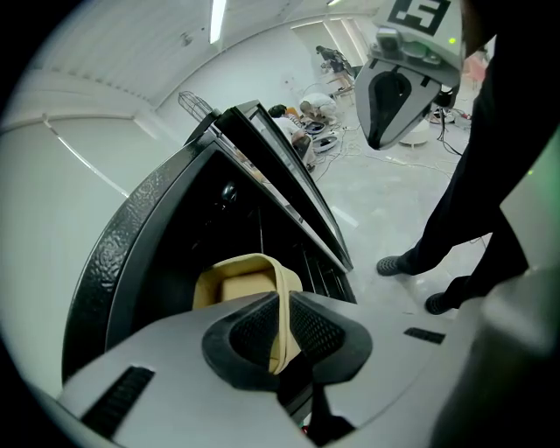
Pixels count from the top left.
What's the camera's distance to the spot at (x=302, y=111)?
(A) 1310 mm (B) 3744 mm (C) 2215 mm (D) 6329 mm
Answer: C
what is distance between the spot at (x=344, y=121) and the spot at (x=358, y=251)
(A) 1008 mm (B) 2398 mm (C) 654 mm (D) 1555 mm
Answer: B
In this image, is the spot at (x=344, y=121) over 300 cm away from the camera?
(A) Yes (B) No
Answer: B
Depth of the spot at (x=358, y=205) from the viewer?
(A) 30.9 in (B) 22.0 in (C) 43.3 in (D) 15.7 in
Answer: C
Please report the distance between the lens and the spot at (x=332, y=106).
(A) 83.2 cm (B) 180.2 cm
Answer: B
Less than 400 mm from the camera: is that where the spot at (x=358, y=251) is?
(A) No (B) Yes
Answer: A
